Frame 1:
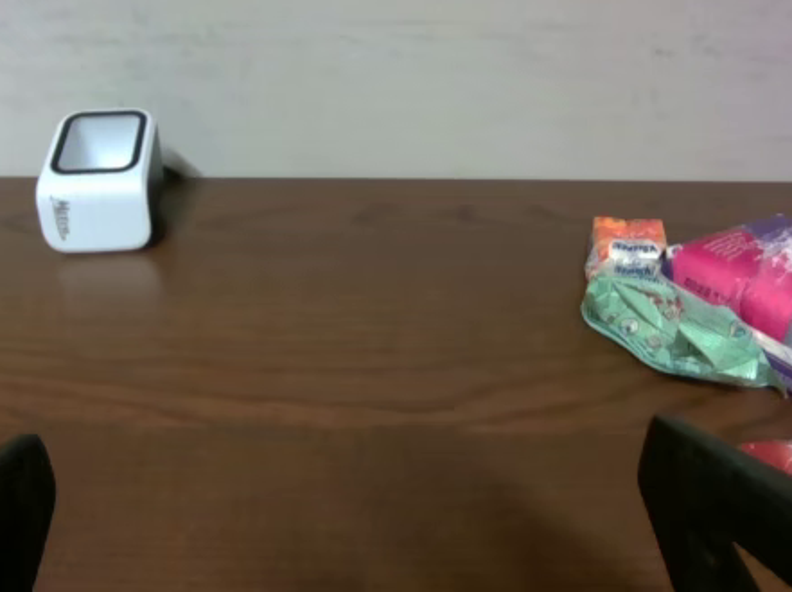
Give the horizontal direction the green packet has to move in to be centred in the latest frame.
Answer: left
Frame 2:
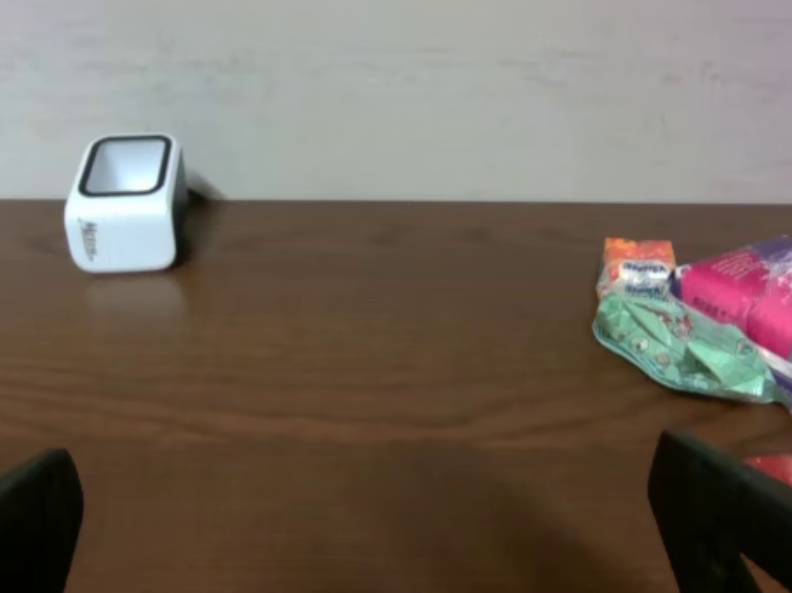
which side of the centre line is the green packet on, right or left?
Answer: right
